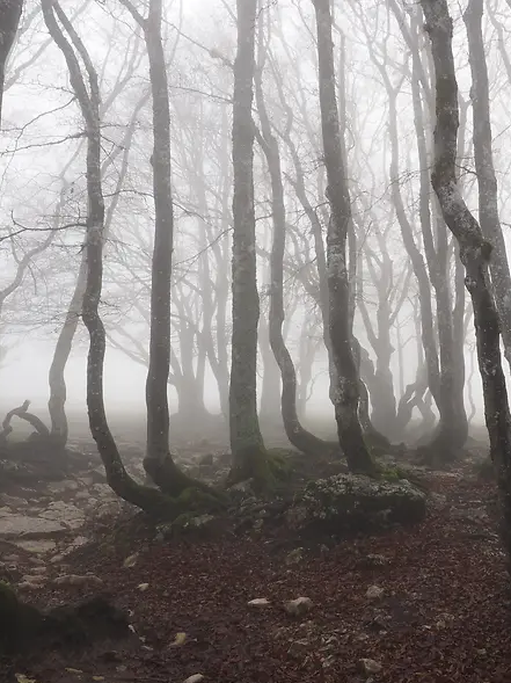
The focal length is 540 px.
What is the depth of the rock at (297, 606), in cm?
558.6
